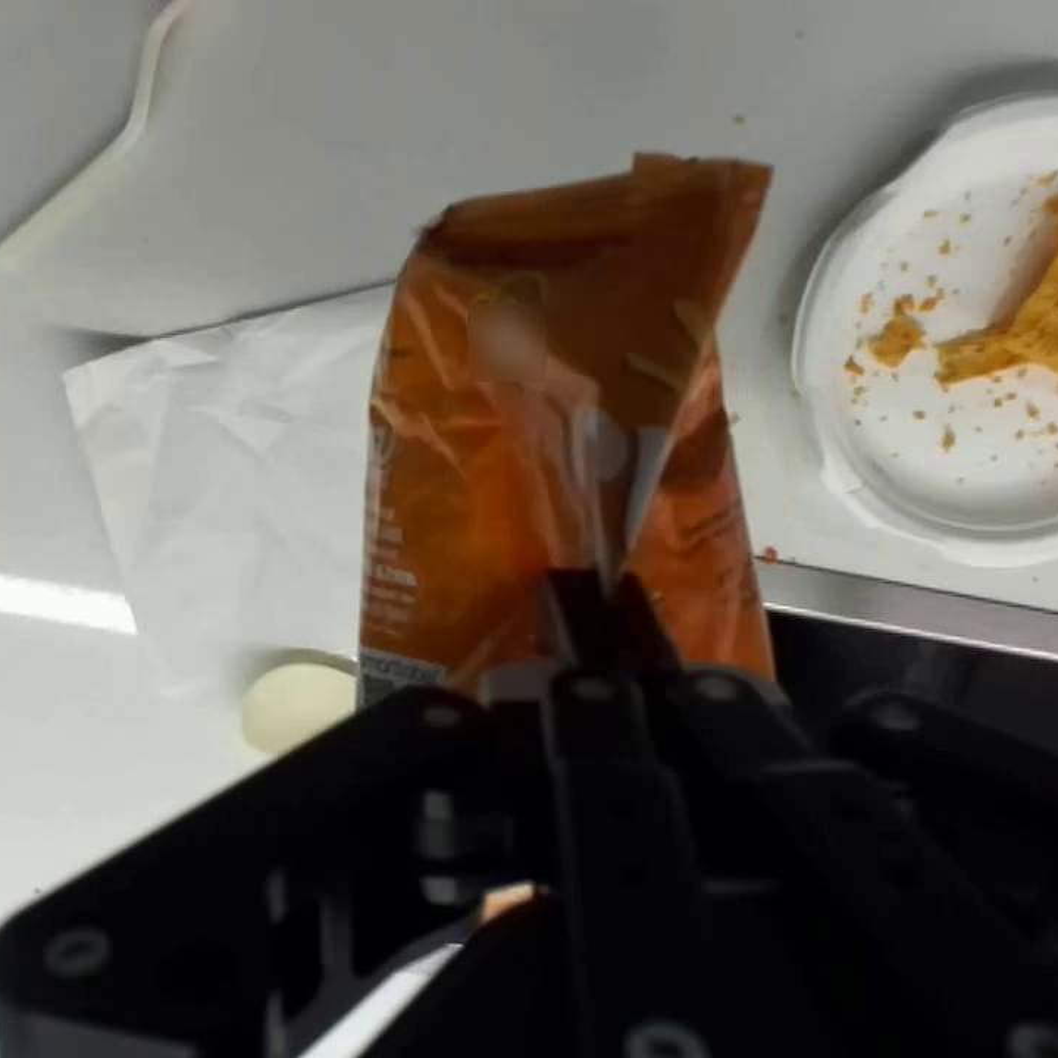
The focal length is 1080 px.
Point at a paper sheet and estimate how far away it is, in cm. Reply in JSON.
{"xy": [229, 470], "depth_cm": 35.8}
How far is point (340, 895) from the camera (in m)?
0.105
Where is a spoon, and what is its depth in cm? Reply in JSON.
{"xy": [297, 707], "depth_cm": 37.9}
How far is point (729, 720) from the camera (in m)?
0.122
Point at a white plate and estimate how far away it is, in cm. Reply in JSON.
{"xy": [988, 485], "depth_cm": 37.0}
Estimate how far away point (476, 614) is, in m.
0.166
